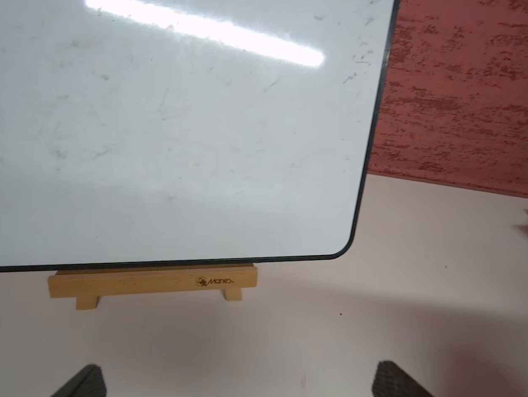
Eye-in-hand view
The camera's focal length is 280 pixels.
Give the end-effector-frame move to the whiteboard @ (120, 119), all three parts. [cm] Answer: 10.0 centimeters left; 5.0 centimeters up; 18.0 centimeters forward
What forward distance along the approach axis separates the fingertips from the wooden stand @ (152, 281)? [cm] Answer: about 14.9 centimeters
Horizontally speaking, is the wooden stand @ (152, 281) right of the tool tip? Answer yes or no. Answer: no
